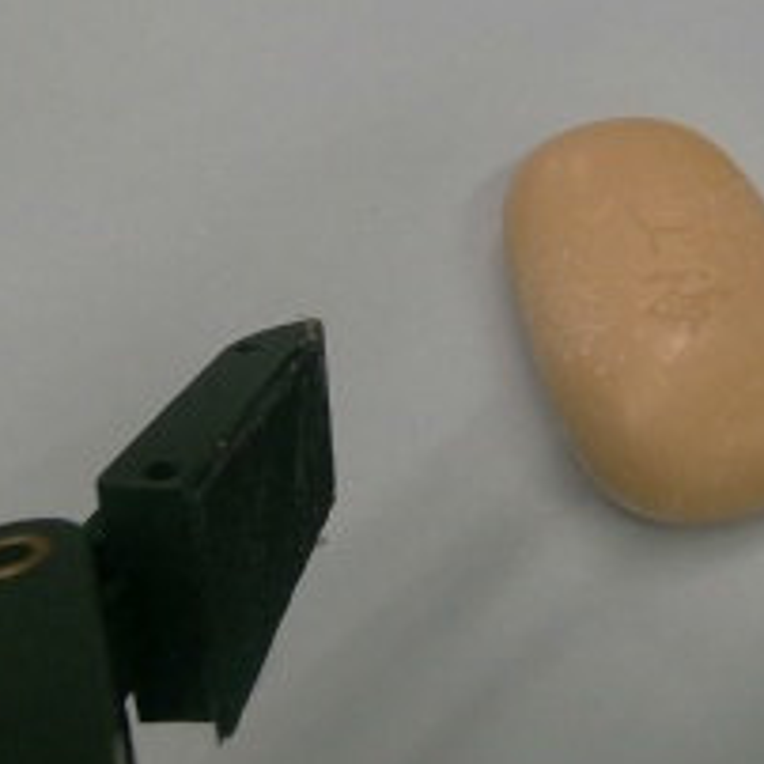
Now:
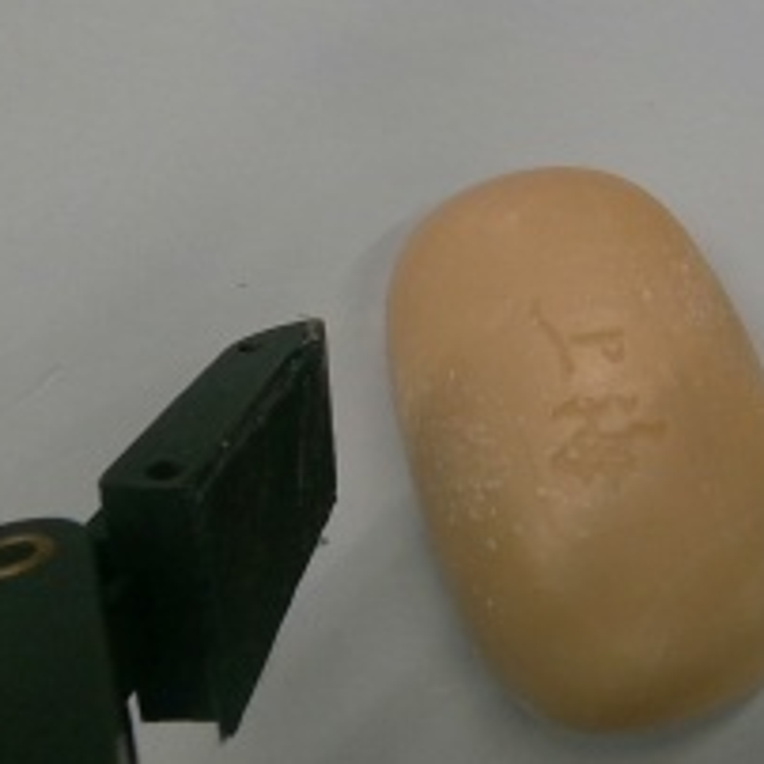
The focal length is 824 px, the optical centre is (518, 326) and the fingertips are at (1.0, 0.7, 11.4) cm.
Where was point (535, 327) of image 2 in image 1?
[628, 220]
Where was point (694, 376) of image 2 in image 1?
[750, 260]
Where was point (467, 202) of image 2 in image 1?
[562, 141]
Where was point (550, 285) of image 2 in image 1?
[638, 192]
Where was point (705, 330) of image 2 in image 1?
[757, 230]
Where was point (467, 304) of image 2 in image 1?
[573, 205]
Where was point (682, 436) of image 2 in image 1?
[744, 299]
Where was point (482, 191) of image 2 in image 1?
[574, 133]
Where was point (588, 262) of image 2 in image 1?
[666, 178]
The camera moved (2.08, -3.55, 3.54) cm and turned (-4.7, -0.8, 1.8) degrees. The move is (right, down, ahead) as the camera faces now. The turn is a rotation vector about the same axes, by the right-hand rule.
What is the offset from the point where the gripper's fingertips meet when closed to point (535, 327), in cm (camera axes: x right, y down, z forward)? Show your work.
Match in image 1: (628, 220)
Lens distortion: small
Corrected for the turn = (628, 220) rotated by (4.7, 0.8, -1.8) degrees = (637, 146)
Disparity in y = 146 - 327 = -181 px
Pixels from centre = 146 - 326 = -180 px
Depth = (focal length * move down - pixels from centre * move ahead) / disparity = (824 * (-3.55) - (-180) * 3.54) / (-181) = (-2925.2 - (-637.2)) / (-181) = -2288 / (-181) = 12.6 cm
Right of the camera = (x - centre x) * depth / focal length = (535 - 518) * 12.6 / 824 = 0.3 cm
Down from the camera = (y - centre y) * depth / focal length = (327 - 326) * 12.6 / 824 = 0.0 cm
Offset = (right, down, depth) - fingertips = (0.3, 0.0, 12.6) - (1.0, 0.7, 11.4) = (-0.7, -0.7, 1.2) cm
Between the fingers? no
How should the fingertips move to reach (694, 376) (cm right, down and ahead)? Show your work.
Match in image 1: (750, 260)
Lens distortion: small
Corrected for the turn = (750, 260) rotated by (4.7, 0.8, -1.8) degrees = (762, 183)
Disparity in y = 183 - 376 = -193 px
Pixels from centre = 183 - 326 = -143 px
Depth = (focal length * move down - pixels from centre * move ahead) / disparity = (824 * (-3.55) - (-143) * 3.54) / (-193) = (-2925.2 - (-506.22)) / (-193) = -2418.98 / (-193) = 12.5 cm
Right of the camera = (x - centre x) * depth / focal length = (694 - 518) * 12.5 / 824 = 2.7 cm
Down from the camera = (y - centre y) * depth / focal length = (376 - 326) * 12.5 / 824 = 0.8 cm
Offset = (right, down, depth) - fingertips = (2.7, 0.8, 12.5) - (1.0, 0.7, 11.4) = (1.7, 0.1, 1.1) cm
Between the fingers? maybe
